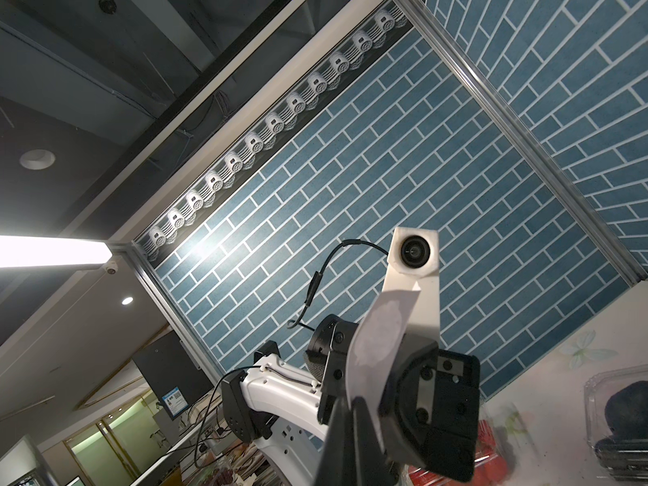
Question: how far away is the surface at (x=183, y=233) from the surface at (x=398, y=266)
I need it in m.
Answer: 0.794

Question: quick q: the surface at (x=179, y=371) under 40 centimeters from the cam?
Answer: no

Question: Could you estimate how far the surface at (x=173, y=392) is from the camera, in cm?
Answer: 87.0

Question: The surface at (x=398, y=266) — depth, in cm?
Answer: 19.1

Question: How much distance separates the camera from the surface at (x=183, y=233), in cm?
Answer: 83.6

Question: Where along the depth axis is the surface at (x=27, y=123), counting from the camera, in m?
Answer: 1.776

